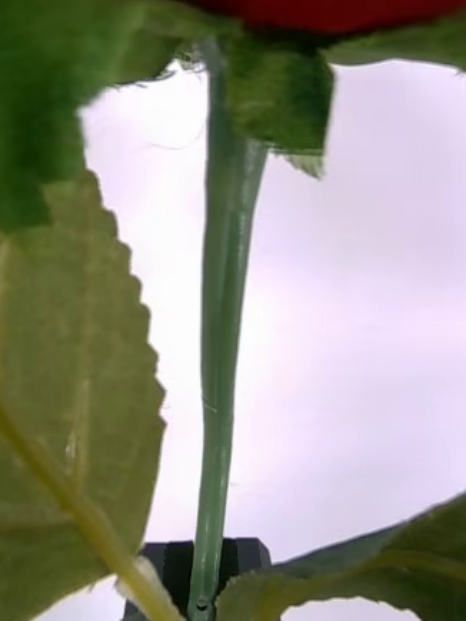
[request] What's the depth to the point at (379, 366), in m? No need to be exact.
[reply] Somewhere near 0.21 metres.
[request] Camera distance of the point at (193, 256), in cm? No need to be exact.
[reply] Maybe 18 centimetres.
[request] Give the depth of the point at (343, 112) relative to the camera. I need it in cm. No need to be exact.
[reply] Its depth is about 18 centimetres.
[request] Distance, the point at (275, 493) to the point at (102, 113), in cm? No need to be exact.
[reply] It comes to 15 centimetres.
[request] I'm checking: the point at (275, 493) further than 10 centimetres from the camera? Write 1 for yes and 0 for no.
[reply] 1
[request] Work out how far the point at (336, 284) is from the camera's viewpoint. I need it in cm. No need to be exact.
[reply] Somewhere near 20 centimetres.
